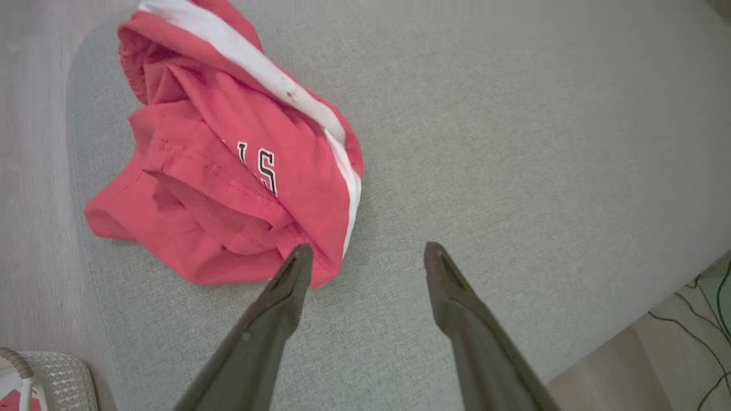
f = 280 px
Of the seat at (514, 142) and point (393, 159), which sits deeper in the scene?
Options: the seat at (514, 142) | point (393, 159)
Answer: the seat at (514, 142)
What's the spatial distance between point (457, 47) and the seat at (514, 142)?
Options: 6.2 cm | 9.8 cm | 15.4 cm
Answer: 15.4 cm
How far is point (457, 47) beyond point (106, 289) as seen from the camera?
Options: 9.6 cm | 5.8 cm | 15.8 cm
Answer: 15.8 cm
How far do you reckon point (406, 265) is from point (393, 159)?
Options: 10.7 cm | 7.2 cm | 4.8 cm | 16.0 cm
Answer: 10.7 cm
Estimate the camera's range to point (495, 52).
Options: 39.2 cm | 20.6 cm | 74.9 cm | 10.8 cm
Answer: 39.2 cm
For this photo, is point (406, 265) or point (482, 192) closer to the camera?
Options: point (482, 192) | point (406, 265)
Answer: point (406, 265)
